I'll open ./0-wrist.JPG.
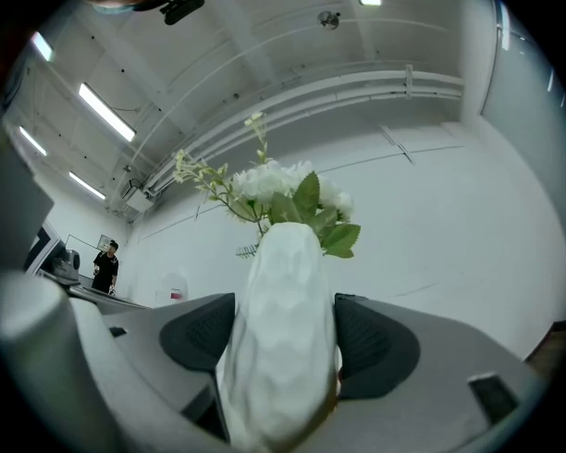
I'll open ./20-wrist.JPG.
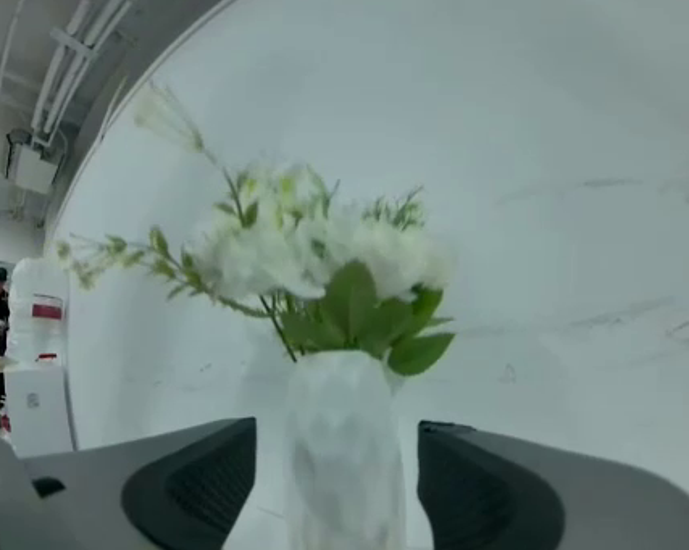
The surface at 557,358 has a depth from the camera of 14.8 centimetres.
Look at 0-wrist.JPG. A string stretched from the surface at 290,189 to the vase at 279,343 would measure 10.4 centimetres.
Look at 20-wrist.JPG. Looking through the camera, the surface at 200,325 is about 29.8 centimetres away.
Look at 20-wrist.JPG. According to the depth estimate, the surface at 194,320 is 30.5 centimetres from the camera.
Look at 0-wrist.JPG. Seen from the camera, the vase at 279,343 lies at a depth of 5.7 centimetres.
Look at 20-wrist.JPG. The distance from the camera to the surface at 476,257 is 19.0 centimetres.
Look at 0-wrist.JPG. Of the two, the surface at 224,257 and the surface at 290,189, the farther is the surface at 224,257.
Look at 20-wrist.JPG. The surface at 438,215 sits 21.1 centimetres from the camera.
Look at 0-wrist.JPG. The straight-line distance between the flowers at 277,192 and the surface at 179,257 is 221.6 centimetres.
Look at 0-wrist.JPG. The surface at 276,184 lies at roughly 11.2 centimetres from the camera.
